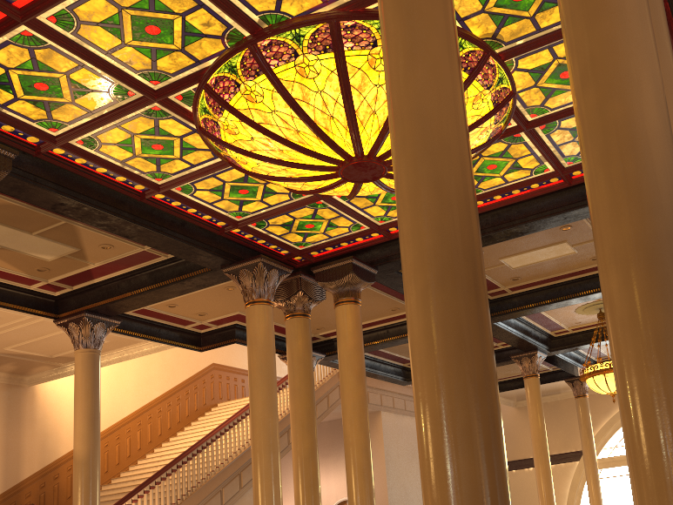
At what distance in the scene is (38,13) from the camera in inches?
236

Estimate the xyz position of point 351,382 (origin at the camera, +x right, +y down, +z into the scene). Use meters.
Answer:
(0.21, 1.68, 9.78)

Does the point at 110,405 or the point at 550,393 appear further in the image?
the point at 550,393

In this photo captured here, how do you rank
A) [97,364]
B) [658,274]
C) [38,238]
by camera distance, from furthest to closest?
[97,364] > [38,238] > [658,274]

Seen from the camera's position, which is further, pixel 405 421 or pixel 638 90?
pixel 405 421

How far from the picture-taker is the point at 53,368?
16.1m

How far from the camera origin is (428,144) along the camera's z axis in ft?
10.6

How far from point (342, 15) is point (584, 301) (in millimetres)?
8465

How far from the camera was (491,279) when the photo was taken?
1231cm

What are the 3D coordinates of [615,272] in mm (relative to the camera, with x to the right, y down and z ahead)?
(999, 66, 2636)

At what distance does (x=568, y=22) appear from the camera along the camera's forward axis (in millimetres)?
3061

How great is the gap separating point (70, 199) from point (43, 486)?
10069mm

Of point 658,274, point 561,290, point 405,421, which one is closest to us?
point 658,274

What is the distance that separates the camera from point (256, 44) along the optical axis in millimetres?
6305

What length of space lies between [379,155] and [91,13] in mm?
2501

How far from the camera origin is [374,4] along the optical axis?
608cm

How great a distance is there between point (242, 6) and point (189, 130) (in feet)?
6.02

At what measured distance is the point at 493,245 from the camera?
10.9 meters

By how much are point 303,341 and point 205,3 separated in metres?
5.38

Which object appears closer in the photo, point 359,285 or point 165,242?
point 165,242

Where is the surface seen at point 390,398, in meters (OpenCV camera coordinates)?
(1.58, 4.16, 21.37)

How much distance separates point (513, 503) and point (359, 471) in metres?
16.8

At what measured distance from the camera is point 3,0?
5.94m
